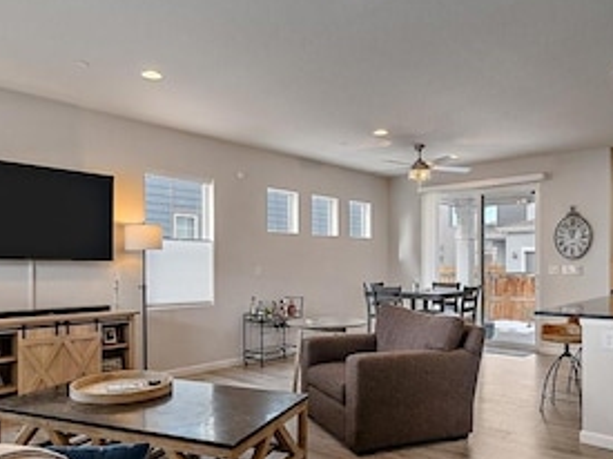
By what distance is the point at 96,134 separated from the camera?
5.23 m

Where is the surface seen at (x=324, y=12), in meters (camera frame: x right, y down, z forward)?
(0.11, -1.23, 3.13)

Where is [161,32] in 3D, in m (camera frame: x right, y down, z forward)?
(-0.90, -1.21, 3.44)

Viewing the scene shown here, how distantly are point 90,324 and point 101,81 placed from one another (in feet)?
6.66

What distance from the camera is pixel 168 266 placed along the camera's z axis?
229 inches

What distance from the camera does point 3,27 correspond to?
3.42 meters

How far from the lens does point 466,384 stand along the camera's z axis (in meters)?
3.46

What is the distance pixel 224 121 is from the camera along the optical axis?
5.46m

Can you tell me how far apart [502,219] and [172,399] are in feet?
20.0

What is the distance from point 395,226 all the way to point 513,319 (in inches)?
95.5

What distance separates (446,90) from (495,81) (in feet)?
1.30

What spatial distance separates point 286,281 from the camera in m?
7.09

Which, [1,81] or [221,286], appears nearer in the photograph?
[1,81]

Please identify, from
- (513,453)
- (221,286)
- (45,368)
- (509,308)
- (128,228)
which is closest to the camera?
(513,453)

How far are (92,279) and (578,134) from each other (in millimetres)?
5408

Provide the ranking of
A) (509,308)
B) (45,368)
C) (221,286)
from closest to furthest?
(45,368) → (221,286) → (509,308)

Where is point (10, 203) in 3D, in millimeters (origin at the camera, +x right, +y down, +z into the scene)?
(-2489, -190, 4559)

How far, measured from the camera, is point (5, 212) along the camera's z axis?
453cm

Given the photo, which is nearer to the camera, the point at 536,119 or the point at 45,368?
the point at 45,368

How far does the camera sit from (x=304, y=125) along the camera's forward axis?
5620 millimetres

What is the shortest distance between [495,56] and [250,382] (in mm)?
3677

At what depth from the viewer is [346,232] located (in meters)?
8.14

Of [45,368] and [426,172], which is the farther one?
[426,172]
